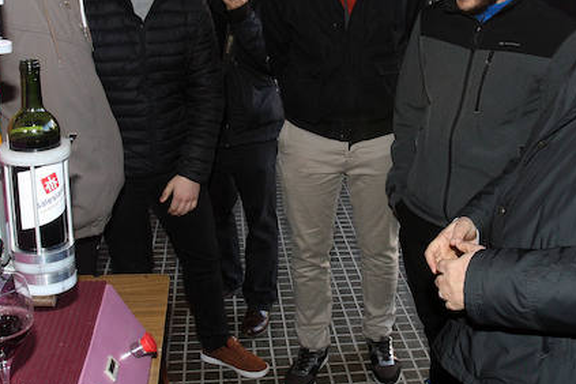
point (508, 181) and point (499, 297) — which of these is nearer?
point (499, 297)

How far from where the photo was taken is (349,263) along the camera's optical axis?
3.47m

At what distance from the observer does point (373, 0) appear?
223 centimetres

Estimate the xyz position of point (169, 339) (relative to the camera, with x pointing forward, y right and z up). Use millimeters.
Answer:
(2807, -466, -585)

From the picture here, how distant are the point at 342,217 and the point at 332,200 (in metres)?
1.59

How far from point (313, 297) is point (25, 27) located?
1.36 m

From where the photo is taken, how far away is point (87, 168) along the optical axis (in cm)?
183

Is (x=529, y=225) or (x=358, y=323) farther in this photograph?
(x=358, y=323)

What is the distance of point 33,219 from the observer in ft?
3.53

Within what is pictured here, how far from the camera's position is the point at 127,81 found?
2040mm

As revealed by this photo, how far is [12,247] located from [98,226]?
0.80 meters

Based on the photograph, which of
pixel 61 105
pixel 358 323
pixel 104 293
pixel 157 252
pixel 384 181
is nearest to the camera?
pixel 104 293

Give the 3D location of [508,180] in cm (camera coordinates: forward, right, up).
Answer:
(146, 48, 3)

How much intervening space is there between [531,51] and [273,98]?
114cm

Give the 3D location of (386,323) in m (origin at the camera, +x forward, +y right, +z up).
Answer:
(2.57, 0.37, -0.49)

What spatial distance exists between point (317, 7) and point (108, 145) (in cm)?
86

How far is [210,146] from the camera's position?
217cm

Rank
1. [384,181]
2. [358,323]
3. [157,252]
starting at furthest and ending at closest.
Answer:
1. [157,252]
2. [358,323]
3. [384,181]

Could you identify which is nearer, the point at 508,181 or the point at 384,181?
the point at 508,181

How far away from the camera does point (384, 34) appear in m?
2.25

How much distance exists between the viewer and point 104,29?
2005mm

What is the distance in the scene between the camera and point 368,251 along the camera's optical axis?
8.07ft

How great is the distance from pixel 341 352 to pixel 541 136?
1.68 meters
